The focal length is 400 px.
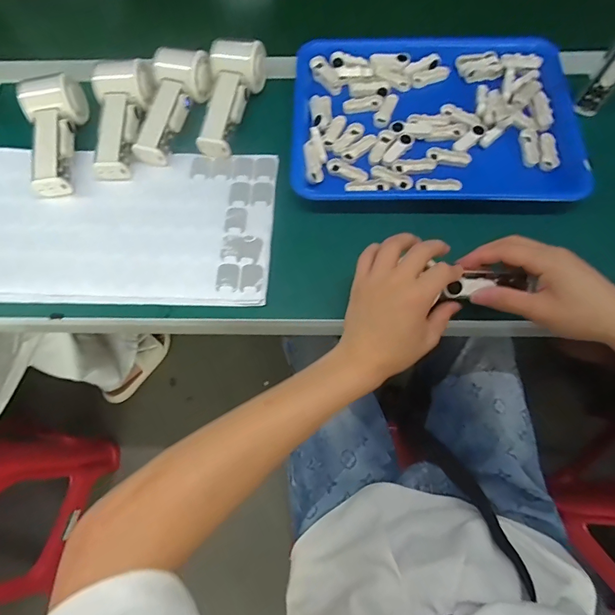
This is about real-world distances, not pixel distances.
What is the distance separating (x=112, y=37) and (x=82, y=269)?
0.91m

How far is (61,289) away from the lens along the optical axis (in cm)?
43.8

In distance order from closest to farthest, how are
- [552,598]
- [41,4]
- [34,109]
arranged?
1. [552,598]
2. [34,109]
3. [41,4]

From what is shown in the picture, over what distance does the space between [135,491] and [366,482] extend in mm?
318

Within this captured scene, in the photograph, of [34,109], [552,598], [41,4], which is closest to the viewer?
[552,598]

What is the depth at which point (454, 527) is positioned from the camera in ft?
1.55

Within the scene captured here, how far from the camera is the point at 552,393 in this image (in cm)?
111.6

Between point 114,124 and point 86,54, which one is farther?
point 86,54

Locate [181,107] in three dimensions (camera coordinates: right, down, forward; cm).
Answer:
(-15.5, -24.6, 48.8)

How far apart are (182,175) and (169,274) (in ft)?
0.44

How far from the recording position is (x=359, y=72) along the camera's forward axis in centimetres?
50.7

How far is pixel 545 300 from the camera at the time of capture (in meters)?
0.33

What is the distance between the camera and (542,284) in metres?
0.34

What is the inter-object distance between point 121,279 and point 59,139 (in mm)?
196

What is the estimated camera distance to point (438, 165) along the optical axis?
469 mm

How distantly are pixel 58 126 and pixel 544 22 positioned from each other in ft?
2.74

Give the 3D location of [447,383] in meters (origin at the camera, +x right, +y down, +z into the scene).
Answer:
(0.199, 0.108, 0.562)

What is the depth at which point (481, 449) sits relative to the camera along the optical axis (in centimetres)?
50.6

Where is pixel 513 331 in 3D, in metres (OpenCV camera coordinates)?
(0.224, 0.026, 0.430)

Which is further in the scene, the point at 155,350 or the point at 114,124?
the point at 155,350

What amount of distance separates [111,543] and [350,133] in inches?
18.58

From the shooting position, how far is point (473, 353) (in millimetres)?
550
